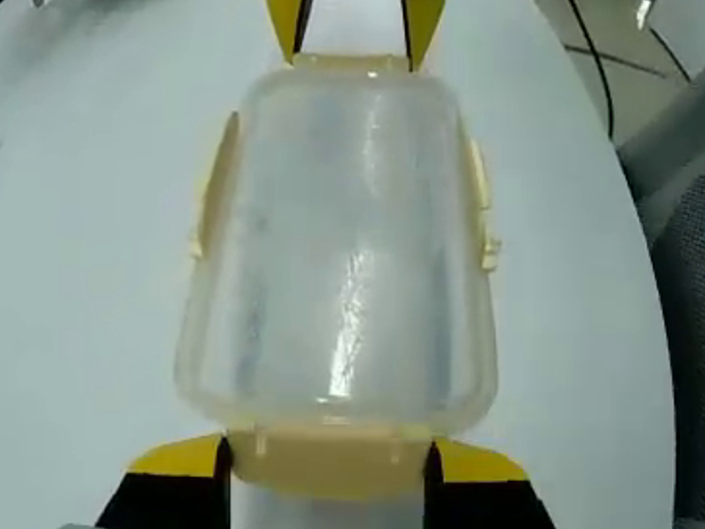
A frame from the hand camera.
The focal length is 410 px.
Query: Of the spot at (295, 179) and the spot at (339, 444), which has the smaller depth?
Result: spot at (339, 444)
Query: The spot at (175, 221): less than 40 centimeters from camera?
Result: Yes.
Query: Depth reading at the spot at (68, 239)? In cm, please. Leave out the unit.
Result: 25.5
